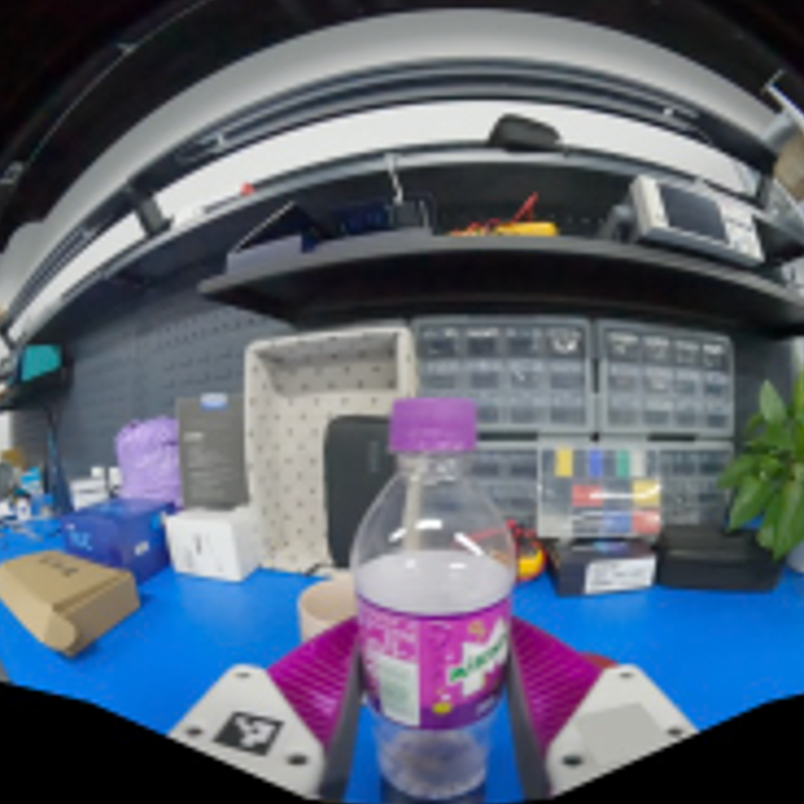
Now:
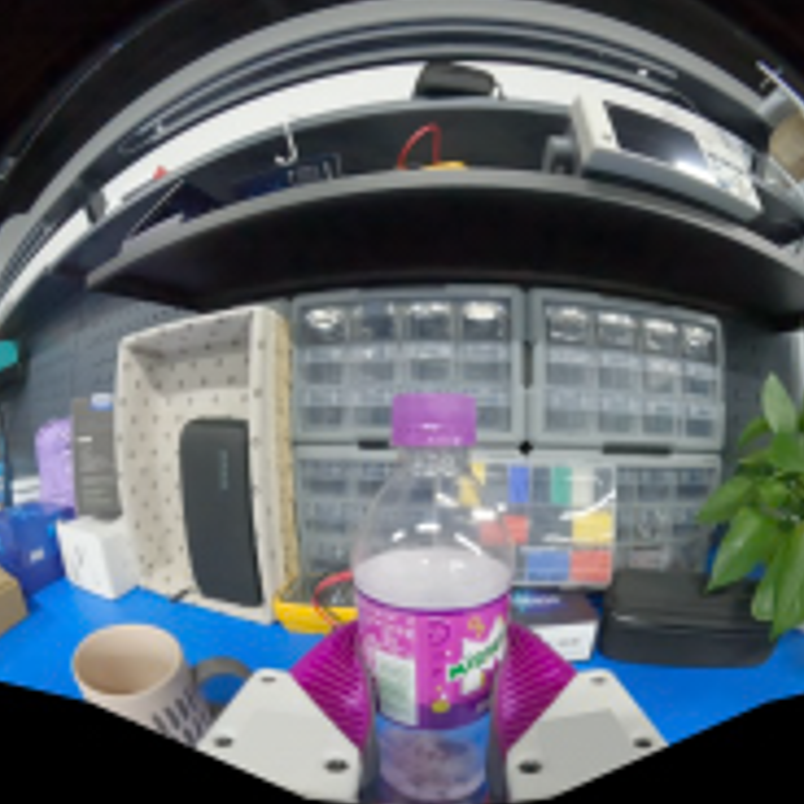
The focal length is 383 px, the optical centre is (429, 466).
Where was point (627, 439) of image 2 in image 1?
[664, 430]
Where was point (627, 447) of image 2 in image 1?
[664, 436]
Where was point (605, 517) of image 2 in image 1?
[653, 487]
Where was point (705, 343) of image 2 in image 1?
[719, 356]
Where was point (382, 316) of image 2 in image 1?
[487, 337]
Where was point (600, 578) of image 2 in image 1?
[652, 532]
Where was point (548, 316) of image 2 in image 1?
[609, 340]
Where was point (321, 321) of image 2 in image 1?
[437, 339]
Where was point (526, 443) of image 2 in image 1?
[596, 434]
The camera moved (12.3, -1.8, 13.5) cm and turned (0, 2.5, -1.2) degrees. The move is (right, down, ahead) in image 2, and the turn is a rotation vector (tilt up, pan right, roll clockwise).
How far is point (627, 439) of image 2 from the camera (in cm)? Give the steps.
Same point in image 1: (664, 430)
Lens distortion: too large to triangulate
Estimated depth: about 41.7 cm
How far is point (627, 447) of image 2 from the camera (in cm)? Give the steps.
Same point in image 1: (664, 436)
Lens distortion: too large to triangulate
Estimated depth: about 41.9 cm
